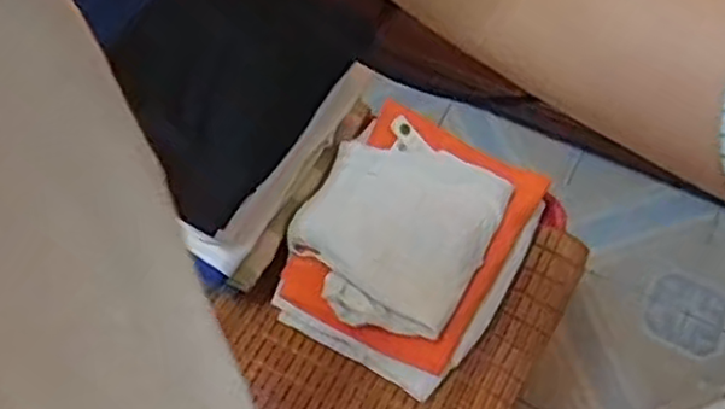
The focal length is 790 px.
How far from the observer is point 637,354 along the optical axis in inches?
58.64

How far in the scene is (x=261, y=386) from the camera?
3.093ft

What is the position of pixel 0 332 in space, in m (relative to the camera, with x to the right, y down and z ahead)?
(-0.225, 0.080, 0.495)

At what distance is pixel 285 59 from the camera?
2.933ft

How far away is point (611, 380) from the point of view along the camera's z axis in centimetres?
148.1

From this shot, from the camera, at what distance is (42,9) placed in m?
0.368

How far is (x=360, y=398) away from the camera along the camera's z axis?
3.035ft

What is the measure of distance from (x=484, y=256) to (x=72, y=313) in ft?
1.737

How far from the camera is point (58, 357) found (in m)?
0.533

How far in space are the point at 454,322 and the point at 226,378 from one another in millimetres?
350

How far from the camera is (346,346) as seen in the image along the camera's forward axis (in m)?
0.932

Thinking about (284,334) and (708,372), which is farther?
(708,372)

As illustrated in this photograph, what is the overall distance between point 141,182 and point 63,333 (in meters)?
0.127

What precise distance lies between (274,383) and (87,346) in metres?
0.425

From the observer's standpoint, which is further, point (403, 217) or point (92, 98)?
point (403, 217)

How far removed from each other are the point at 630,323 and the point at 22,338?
124.3 cm

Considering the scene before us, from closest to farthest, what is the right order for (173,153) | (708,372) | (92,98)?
(92,98), (173,153), (708,372)

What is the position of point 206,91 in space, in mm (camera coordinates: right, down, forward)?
(-174, -127, 885)

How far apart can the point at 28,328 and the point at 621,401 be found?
1221 mm

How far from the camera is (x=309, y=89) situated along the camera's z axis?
912 millimetres

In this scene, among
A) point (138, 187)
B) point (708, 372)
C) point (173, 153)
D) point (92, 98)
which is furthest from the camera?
point (708, 372)

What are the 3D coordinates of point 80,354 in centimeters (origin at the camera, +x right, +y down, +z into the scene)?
(-19.2, 10.2, 54.2)
